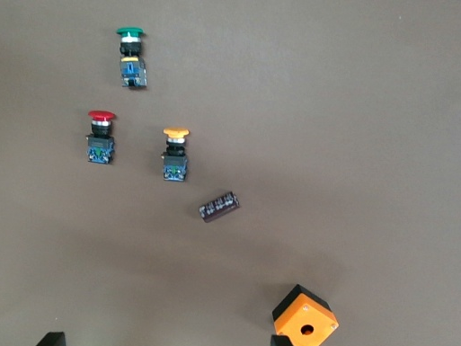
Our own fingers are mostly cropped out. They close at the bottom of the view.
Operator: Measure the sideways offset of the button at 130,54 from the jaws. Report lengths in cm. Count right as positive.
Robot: -7.7
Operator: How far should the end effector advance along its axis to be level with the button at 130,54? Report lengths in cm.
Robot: 36.1
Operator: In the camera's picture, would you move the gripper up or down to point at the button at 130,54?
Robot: up
